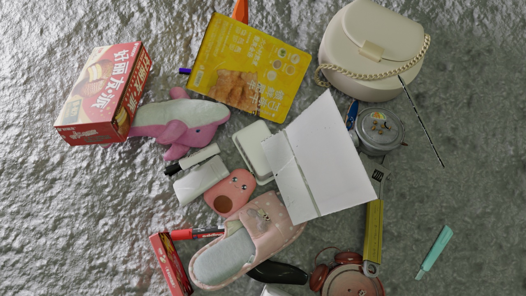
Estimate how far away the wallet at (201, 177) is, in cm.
76.3
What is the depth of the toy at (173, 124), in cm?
78.0
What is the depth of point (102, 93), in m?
0.72
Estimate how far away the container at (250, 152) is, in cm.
79.0
